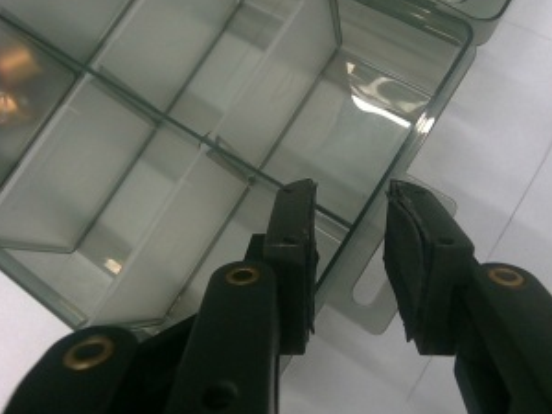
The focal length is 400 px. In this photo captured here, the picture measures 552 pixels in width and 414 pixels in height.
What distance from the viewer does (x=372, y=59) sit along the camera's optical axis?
150 millimetres

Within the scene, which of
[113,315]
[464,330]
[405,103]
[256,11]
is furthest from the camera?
[256,11]

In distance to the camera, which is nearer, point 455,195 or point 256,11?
point 455,195

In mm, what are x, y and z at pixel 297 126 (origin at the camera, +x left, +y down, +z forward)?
(-9, -31, 152)

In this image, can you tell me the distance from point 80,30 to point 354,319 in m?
0.158

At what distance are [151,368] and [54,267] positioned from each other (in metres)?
0.126

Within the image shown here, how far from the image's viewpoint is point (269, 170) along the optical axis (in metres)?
0.152

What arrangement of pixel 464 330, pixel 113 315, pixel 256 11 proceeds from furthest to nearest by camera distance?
pixel 256 11, pixel 113 315, pixel 464 330

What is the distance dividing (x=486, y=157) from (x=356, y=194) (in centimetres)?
4.8

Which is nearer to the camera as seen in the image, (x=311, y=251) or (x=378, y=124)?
(x=311, y=251)

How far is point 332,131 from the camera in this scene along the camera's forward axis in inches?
5.86

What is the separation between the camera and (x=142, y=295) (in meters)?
0.129

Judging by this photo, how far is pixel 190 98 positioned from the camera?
0.544ft

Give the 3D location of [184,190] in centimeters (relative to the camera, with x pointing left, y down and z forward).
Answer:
(2.6, -0.5, 11.7)

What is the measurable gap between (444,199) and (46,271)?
0.157 m

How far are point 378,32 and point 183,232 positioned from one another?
4.11 inches

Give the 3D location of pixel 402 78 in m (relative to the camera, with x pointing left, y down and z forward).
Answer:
(-0.048, -0.049, 0.146)

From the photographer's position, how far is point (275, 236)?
7.7 centimetres

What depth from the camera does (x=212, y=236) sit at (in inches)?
5.91

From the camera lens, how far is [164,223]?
0.387ft

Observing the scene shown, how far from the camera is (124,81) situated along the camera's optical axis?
14.1 centimetres
